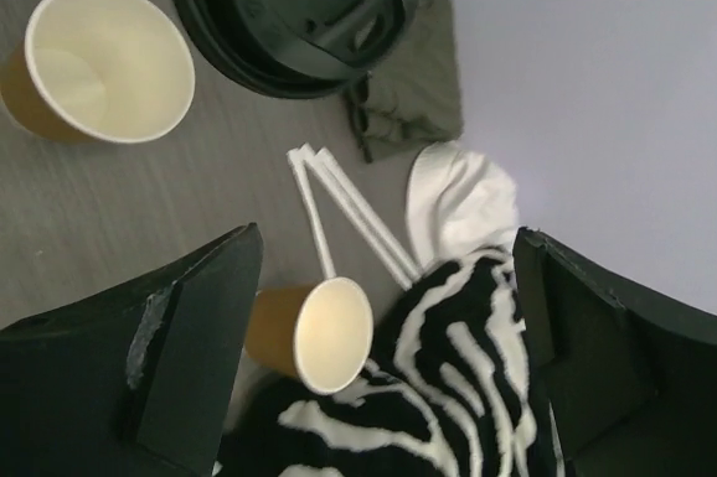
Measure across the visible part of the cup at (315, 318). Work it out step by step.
True size: about 8.0 cm
Endpoints: (288, 374), (336, 277)
Size in pixels = sqrt((336 - 288)^2 + (374 - 277)^2) = 108 px
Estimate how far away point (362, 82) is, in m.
0.519
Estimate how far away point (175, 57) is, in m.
0.295
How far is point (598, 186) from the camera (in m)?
0.683
